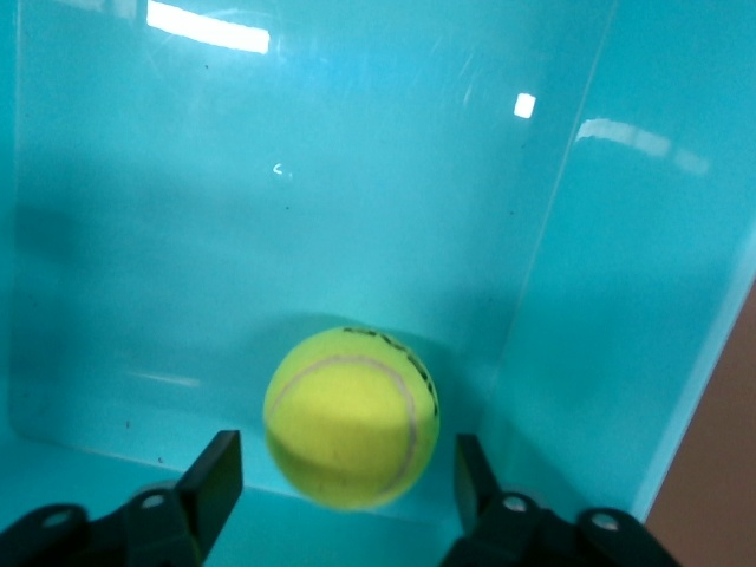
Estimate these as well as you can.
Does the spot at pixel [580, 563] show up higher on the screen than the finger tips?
no
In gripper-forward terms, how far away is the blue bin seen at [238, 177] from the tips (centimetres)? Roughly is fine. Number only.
3
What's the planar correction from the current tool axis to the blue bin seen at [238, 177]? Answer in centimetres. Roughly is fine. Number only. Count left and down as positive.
5, -10
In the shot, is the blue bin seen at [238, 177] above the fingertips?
yes
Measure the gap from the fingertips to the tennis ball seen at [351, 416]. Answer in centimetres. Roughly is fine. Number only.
2
